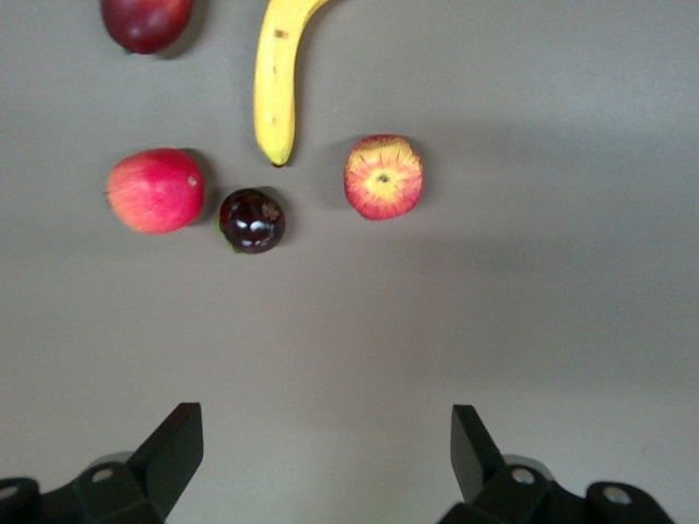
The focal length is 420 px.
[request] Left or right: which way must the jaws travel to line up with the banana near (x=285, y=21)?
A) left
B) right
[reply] A) left
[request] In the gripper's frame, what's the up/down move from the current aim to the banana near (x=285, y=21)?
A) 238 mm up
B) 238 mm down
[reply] A) 238 mm up
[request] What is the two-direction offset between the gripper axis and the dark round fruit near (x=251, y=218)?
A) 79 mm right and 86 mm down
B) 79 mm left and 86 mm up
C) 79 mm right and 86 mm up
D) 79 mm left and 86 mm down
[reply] B) 79 mm left and 86 mm up
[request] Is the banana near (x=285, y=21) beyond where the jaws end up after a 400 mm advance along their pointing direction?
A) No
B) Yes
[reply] A) No
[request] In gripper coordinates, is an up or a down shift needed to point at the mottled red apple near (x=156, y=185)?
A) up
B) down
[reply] A) up
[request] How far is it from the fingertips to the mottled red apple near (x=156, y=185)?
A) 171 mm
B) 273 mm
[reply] B) 273 mm
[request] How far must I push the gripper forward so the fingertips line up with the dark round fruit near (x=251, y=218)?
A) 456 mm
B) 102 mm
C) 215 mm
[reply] C) 215 mm
